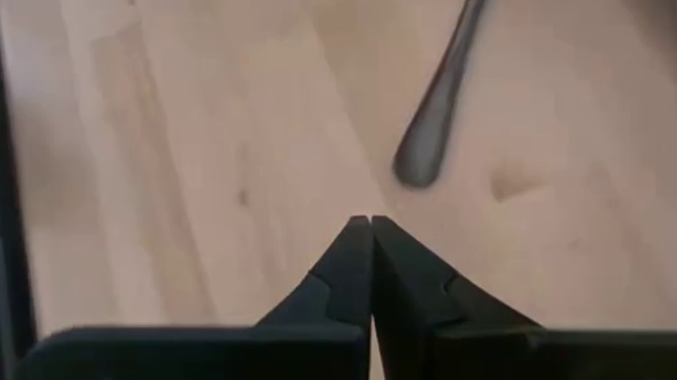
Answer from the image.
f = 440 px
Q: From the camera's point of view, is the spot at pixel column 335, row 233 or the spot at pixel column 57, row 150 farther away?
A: the spot at pixel column 57, row 150
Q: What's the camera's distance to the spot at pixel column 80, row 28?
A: around 263 millimeters
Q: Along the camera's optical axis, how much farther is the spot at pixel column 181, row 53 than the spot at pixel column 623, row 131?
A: around 51 millimeters
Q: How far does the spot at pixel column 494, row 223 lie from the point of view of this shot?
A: around 196 millimeters
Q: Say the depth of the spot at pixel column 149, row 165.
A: around 234 millimeters
